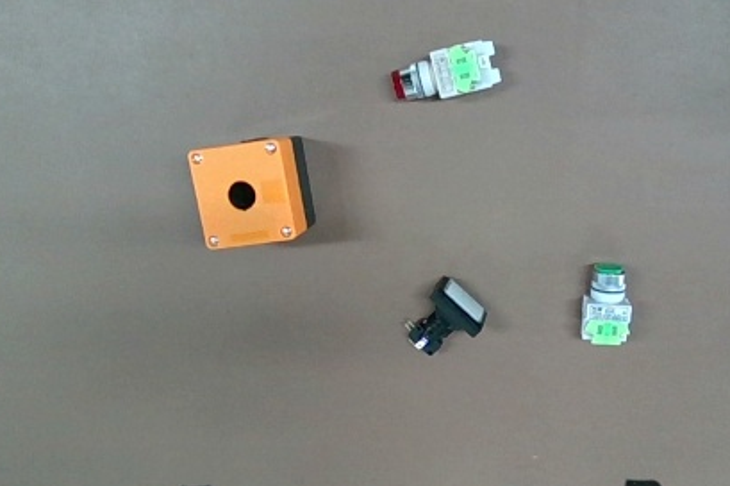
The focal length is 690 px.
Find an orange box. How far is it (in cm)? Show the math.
Position in the image: (254, 190)
Opposite edges: (196, 202), (309, 184)
Size in pixels = sqrt((309 - 196)^2 + (202 - 184)^2) = 114 px
Physical size: about 8.7 cm
Distance from the camera = focal length * physical size / size in pixels = 690 * 8.7 / 114 = 52.7 cm
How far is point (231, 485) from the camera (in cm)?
64.2
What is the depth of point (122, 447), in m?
0.638
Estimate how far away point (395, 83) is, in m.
0.544
